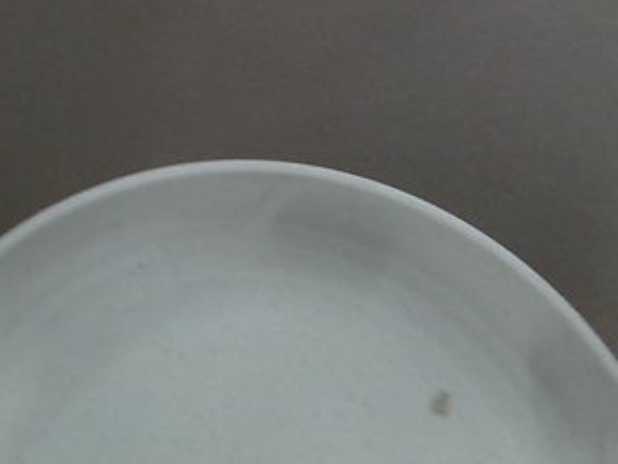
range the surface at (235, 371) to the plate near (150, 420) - 26 millimeters
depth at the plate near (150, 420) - 234 millimeters
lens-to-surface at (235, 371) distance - 236 millimeters
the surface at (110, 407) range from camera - 233 millimeters
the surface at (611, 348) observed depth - 242 millimeters
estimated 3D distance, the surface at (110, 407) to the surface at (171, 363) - 20 millimeters
